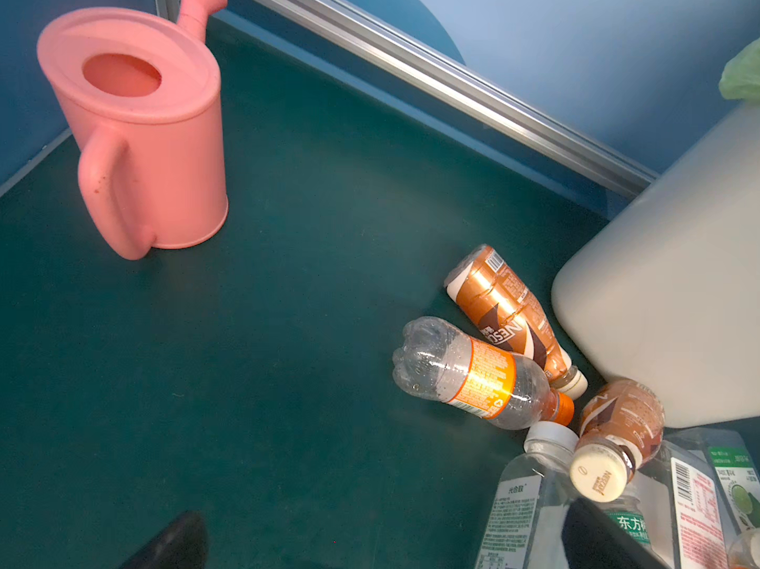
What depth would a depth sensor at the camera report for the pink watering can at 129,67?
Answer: 8.6 inches.
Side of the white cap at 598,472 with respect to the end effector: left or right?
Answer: Right.
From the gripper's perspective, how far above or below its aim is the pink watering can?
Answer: Up by 4.6 inches.
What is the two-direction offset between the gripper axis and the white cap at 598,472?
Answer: Right by 5.8 inches, then down by 4.1 inches.
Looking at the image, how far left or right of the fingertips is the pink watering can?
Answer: Left by 6.0 inches.
